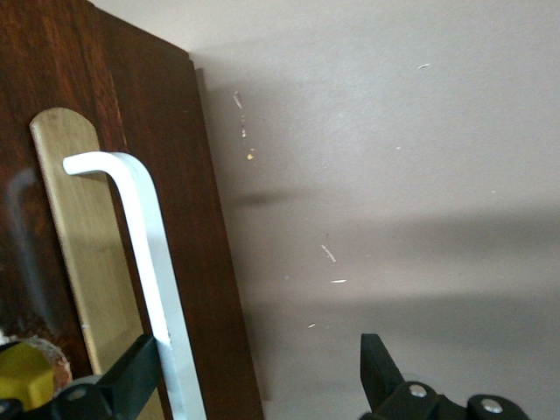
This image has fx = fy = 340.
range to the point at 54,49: 6.1 inches
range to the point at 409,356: 10.3 inches
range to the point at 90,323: 5.8 inches
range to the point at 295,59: 9.8 inches
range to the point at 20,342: 5.6 inches
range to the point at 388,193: 9.6 inches
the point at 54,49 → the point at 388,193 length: 8.3 inches
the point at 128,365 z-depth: 4.8 inches
